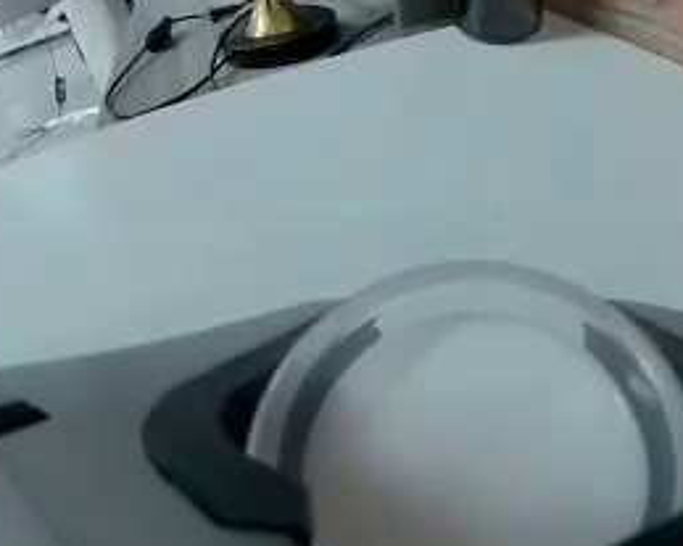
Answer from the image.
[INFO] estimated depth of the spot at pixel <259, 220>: 20.7 cm
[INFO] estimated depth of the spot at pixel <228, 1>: 54.8 cm
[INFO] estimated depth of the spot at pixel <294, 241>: 19.4 cm
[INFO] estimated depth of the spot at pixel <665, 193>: 15.4 cm
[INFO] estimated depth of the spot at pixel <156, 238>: 21.4 cm
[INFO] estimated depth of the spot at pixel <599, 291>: 14.0 cm
